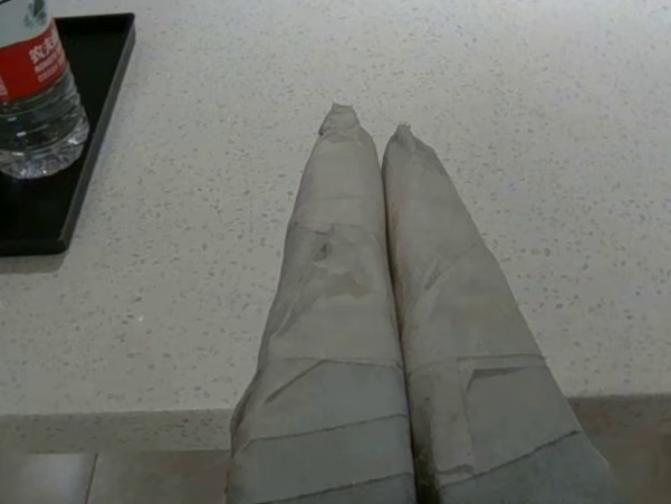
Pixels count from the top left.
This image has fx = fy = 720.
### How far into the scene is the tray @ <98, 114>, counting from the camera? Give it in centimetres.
45.3

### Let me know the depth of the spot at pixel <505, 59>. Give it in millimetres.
491

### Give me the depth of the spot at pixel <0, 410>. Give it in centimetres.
32.5

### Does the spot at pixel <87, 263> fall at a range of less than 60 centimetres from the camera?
Yes

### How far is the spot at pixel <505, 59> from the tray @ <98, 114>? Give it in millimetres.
277

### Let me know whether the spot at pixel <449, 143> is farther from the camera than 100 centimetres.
No

